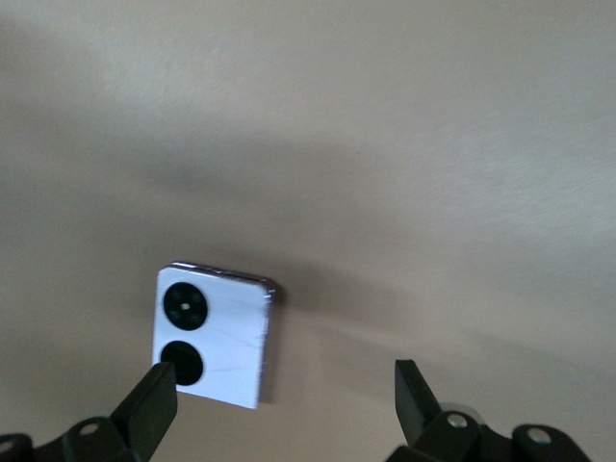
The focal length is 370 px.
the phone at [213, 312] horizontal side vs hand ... Left
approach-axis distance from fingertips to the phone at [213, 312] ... 3 in
